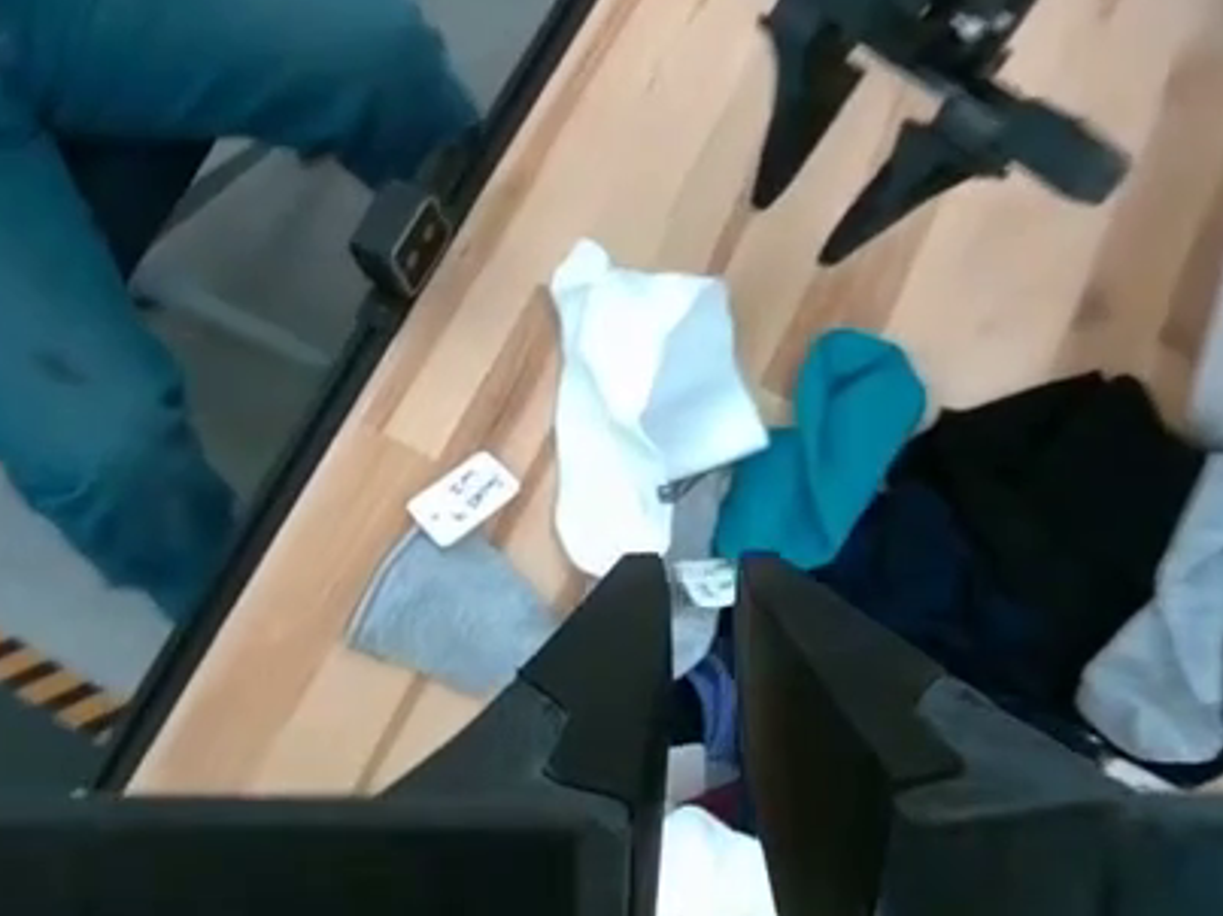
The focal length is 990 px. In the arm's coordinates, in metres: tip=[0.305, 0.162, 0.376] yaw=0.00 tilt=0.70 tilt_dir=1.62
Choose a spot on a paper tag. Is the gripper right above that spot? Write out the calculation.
Paper tag: pixel (474, 489)
Spot straight below the gripper: (649, 733)
Offset right in the image: about -0.087 m
Offset up in the image: about 0.116 m
Image right, in the arm's axes = (cos(yaw), sin(yaw)) = (cos(0.00), sin(0.00)) = (1.000, 0.000)
Image up, in the arm's axes = (-sin(yaw), cos(yaw)) = (0.000, 1.000)
Move = offset right * image right + offset up * image up = -0.087 * (1.000, 0.000) + 0.116 * (0.000, 1.000) = (-0.087, 0.116) m
Target = tip + move = (0.305, 0.162) + (-0.087, 0.116) = (0.218, 0.278) m
Length of the move = sqrt((-0.087)^2 + 0.116^2) = 0.145 m
Lined up (within 0.02 m)? 0.145 >= 0.02, so no
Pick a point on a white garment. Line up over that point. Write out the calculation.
White garment: pixel (657, 420)
Spot straight below the gripper: (649, 733)
Offset right in the image: about 0.005 m
Offset up in the image: about 0.151 m
Image right, in the arm's axes = (cos(yaw), sin(yaw)) = (cos(0.00), sin(0.00)) = (1.000, 0.000)
Image up, in the arm's axes = (-sin(yaw), cos(yaw)) = (0.000, 1.000)
Move = offset right * image right + offset up * image up = 0.005 * (1.000, 0.000) + 0.151 * (0.000, 1.000) = (0.005, 0.151) m
Target = tip + move = (0.305, 0.162) + (0.005, 0.151) = (0.310, 0.313) m
Length of the move = sqrt(0.005^2 + 0.151^2) = 0.151 m
Lined up before moving (within 0.02 m)? 0.151 >= 0.02, so no
